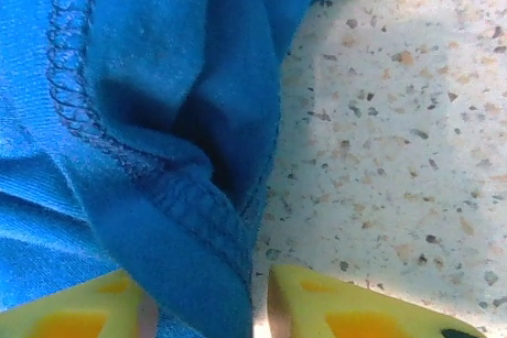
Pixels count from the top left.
I'm aiming for the blue fabric at (75, 22): left or right from here? Tell me briefly. The answer is left.
Say whether I should move up or down, in my camera's view, to point at the blue fabric at (75, 22). Tell me briefly. Should be up.
